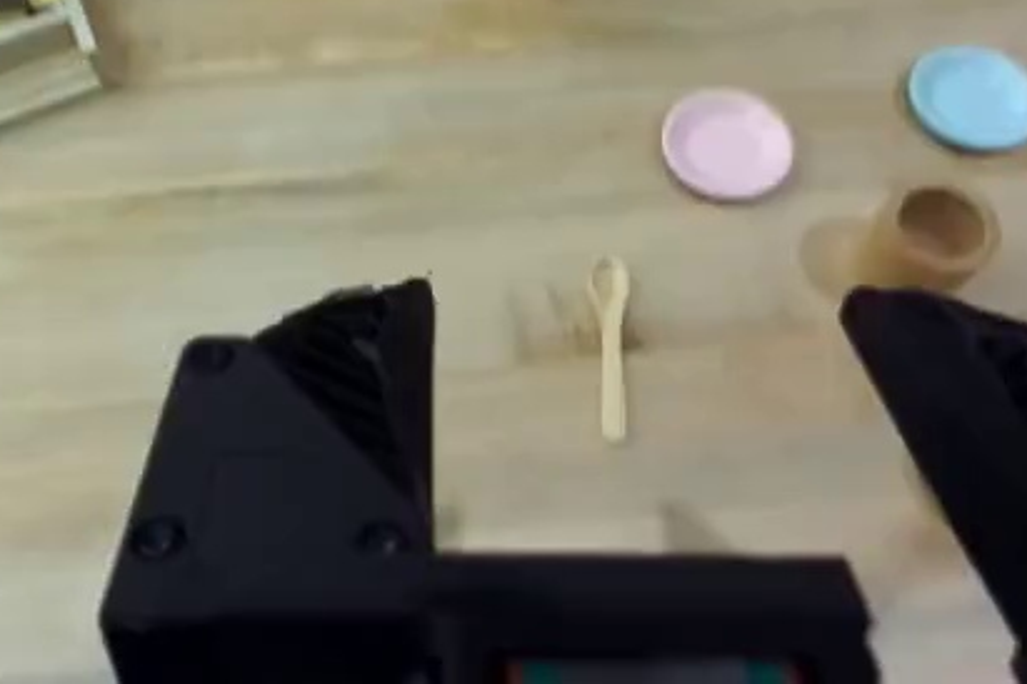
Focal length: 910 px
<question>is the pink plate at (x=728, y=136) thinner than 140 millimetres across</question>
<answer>yes</answer>
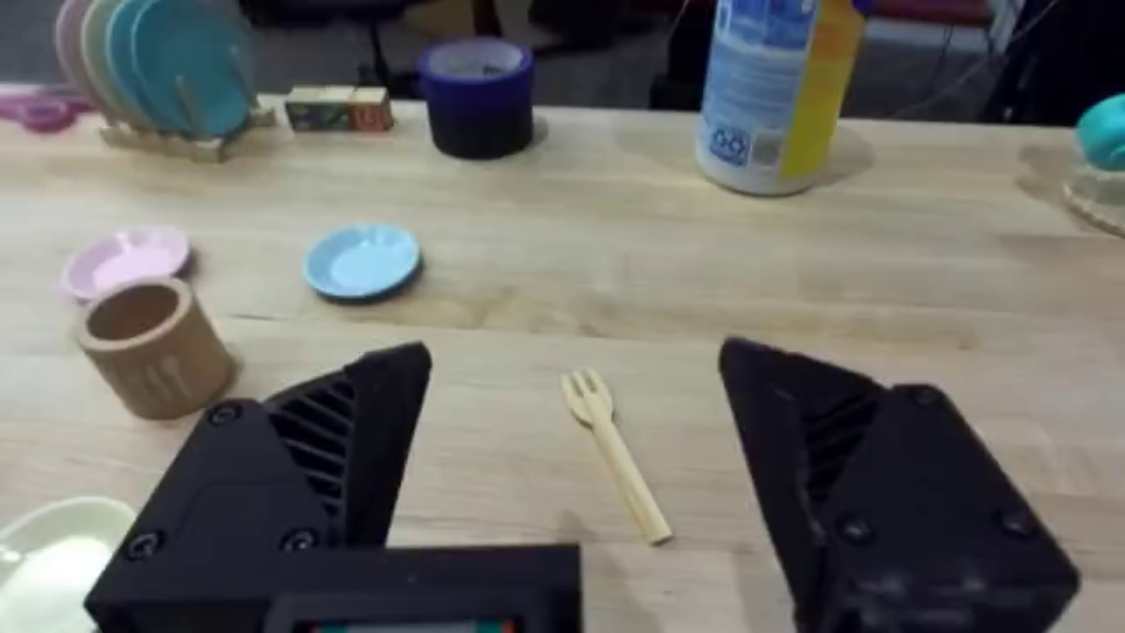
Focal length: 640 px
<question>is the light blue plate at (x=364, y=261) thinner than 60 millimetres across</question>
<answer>no</answer>
